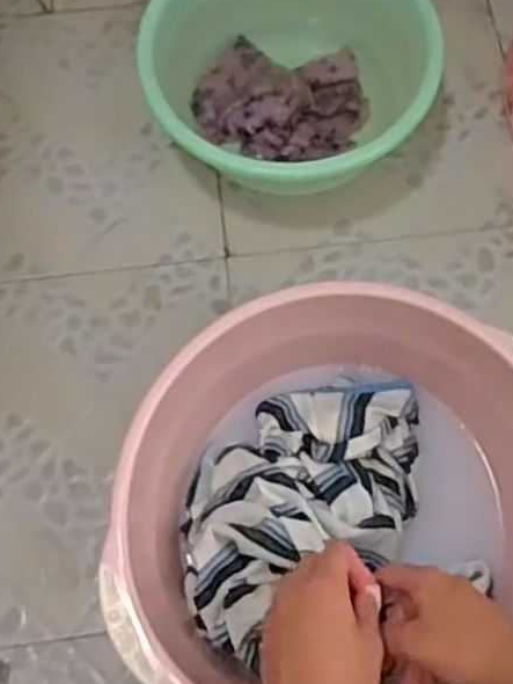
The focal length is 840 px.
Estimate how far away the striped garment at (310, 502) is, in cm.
62.6
